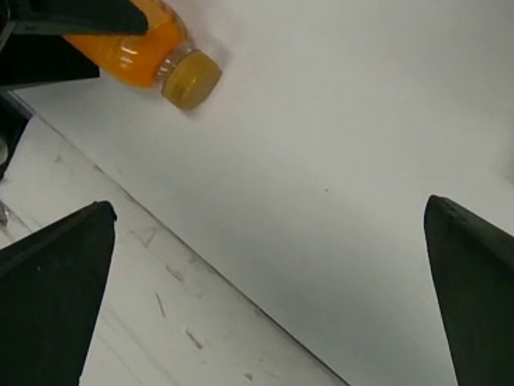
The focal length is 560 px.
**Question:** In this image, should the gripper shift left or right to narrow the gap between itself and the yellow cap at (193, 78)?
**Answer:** Left.

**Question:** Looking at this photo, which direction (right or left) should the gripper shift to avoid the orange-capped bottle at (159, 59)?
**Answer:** Right.

